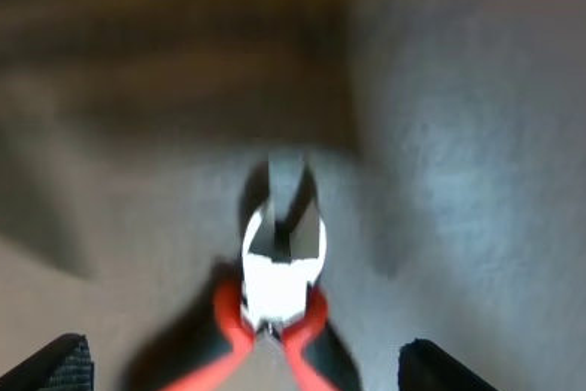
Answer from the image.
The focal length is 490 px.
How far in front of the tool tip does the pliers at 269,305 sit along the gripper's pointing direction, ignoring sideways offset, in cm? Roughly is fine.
1 centimeter
